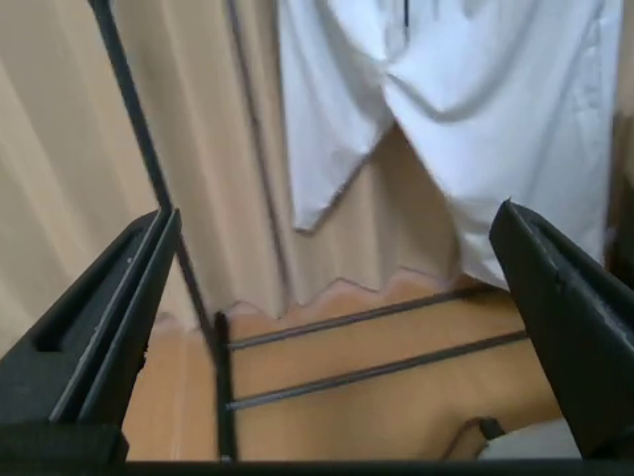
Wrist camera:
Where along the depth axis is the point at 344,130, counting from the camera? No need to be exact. 33in
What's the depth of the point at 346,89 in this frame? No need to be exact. 31in
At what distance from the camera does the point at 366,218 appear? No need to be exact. 39in
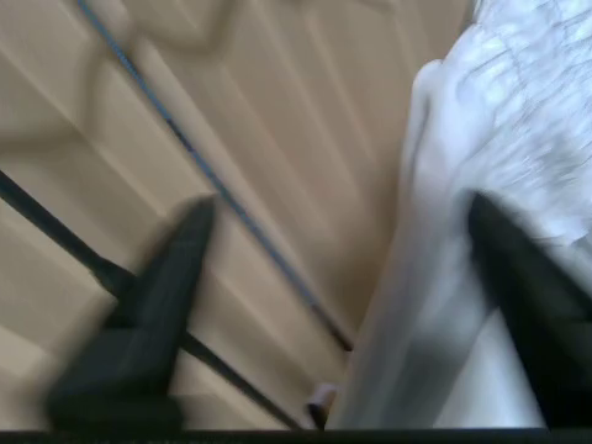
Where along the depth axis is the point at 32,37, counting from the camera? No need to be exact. 20in
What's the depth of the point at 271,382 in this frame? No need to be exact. 40in
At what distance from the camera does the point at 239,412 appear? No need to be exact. 42in
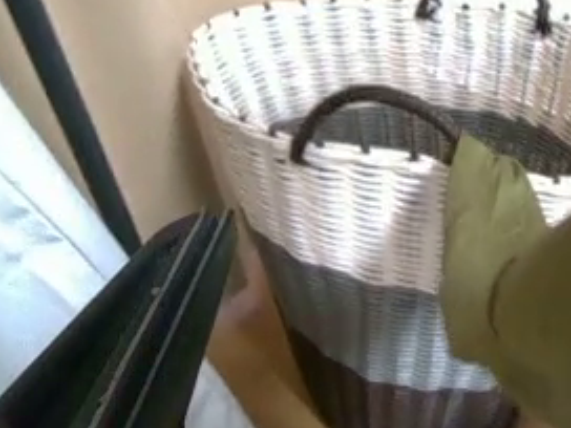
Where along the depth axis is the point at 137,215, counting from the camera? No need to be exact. 34in
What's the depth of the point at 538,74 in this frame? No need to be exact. 30in
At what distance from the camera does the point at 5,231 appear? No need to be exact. 15in
